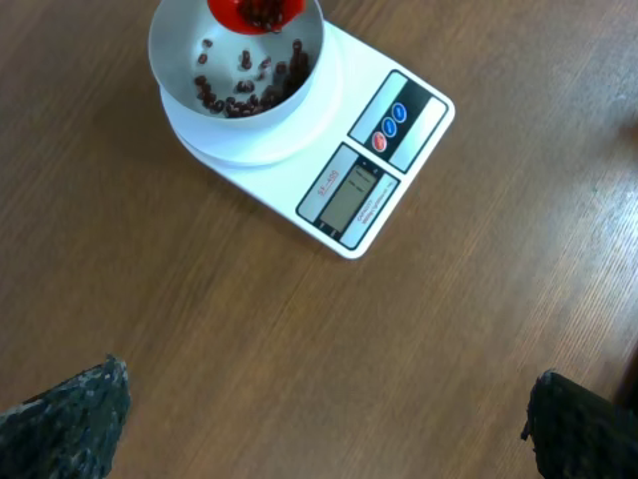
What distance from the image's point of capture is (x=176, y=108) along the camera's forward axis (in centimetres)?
32.4

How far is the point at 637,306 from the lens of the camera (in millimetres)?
320

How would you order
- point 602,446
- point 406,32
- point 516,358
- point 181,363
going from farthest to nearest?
point 406,32
point 181,363
point 516,358
point 602,446

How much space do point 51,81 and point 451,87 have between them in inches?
13.97

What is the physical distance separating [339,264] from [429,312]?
0.262ft

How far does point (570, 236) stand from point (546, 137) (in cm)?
8.3

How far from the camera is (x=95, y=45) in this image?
0.397 m

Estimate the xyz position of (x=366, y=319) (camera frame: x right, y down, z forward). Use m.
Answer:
(0.037, 0.063, 0.336)

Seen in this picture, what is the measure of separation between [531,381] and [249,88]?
0.308 metres

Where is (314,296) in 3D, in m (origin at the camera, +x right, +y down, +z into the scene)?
(-0.003, 0.045, 0.343)

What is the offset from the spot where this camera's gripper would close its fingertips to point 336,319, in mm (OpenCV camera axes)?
(11, 29, 243)

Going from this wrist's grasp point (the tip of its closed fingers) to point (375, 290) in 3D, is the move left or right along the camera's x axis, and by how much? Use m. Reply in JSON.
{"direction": "right", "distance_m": 0.042}

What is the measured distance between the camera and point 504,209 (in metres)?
0.340

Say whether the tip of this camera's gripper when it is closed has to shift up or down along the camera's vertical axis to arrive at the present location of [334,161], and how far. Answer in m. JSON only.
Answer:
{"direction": "up", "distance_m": 0.094}

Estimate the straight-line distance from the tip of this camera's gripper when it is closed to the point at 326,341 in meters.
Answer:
0.245

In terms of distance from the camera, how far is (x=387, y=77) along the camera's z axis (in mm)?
343

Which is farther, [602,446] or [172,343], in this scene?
[172,343]

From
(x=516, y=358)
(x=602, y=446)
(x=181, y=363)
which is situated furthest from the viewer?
(x=181, y=363)

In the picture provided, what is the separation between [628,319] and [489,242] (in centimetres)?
11.9

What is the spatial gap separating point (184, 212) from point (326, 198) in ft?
0.400

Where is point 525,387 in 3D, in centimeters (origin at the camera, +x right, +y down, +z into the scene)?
(15.6, 11.2, 31.8)

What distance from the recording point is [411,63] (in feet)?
1.202

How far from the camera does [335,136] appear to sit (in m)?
0.338

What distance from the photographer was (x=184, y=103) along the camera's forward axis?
0.987 ft

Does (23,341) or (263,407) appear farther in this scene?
(23,341)

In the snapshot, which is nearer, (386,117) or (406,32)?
(386,117)

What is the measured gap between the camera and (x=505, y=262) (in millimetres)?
334
